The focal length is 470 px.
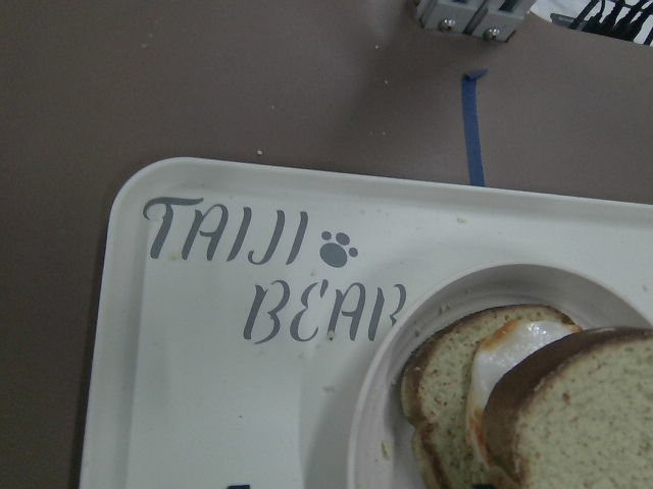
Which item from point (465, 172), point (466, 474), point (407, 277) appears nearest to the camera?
point (466, 474)

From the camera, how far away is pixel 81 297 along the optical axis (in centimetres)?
21.1

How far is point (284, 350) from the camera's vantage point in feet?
0.74

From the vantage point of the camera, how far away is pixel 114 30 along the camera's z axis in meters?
0.25

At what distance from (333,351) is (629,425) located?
124 mm

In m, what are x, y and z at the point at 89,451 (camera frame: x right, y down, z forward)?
(-0.097, 0.083, 0.192)

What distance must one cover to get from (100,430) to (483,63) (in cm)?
30.3

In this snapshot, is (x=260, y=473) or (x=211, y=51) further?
(x=211, y=51)

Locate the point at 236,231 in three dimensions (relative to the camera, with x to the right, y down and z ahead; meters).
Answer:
(-0.045, -0.008, 0.237)

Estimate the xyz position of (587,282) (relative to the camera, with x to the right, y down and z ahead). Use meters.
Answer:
(0.138, 0.019, 0.251)

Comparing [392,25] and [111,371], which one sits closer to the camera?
[111,371]

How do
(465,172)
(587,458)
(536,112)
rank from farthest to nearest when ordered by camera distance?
1. (536,112)
2. (465,172)
3. (587,458)

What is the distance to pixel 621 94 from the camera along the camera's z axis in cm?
34.0

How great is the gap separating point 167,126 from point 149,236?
61 mm

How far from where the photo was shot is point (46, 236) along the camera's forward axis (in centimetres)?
21.5

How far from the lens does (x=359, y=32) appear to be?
295 mm

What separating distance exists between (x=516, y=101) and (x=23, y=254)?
0.971 feet

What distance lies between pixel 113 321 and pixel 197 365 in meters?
0.04

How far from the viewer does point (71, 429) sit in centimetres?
19.6

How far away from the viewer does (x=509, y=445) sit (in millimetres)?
171

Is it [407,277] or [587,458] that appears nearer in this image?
[587,458]

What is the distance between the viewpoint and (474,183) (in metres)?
0.28

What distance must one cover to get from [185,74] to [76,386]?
16.5cm
